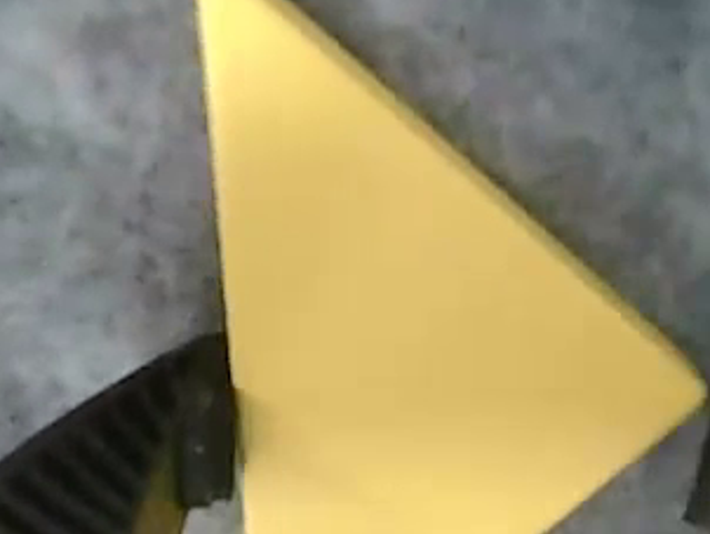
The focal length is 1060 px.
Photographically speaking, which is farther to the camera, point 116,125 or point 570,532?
point 570,532

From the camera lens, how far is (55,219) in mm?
113

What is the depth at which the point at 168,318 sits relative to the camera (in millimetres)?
119

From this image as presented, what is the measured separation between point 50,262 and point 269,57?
0.04 metres

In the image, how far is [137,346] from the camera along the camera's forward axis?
0.12 meters

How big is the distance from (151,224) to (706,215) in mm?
58

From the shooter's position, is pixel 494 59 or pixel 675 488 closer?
pixel 494 59

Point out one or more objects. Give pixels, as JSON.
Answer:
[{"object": "yellow triangle", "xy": [400, 339]}]

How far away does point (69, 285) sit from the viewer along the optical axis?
11.6cm

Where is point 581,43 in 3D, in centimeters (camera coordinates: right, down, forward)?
(2.2, -2.2, 10.5)

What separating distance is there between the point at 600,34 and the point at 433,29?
1.6cm

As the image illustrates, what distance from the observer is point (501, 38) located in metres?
0.10

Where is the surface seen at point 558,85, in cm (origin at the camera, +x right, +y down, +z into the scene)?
(2.0, -1.8, 10.7)

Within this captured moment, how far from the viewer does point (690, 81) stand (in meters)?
0.11

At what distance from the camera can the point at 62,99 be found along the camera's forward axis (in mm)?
106

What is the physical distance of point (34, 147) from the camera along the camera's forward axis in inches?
4.27
